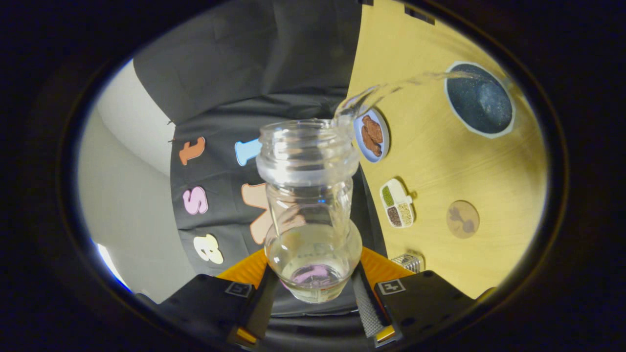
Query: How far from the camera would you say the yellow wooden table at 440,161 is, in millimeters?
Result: 225 mm
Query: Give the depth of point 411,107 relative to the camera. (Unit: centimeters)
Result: 25.0 cm
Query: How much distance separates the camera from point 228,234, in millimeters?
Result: 737 mm
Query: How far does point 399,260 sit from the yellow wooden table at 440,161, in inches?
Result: 12.3 in
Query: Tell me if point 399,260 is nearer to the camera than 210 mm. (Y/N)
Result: N
